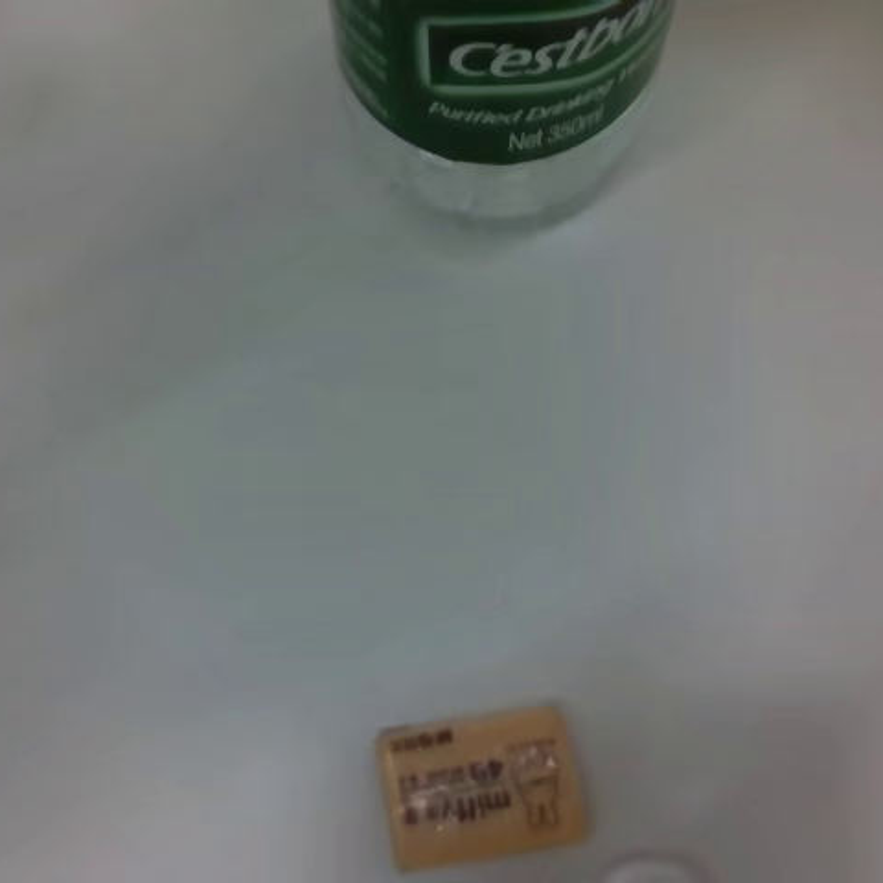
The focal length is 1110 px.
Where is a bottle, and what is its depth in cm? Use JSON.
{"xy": [497, 109], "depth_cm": 17.7}
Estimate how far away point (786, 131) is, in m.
0.220
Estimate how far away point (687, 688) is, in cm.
19.1
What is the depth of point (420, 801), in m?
0.182
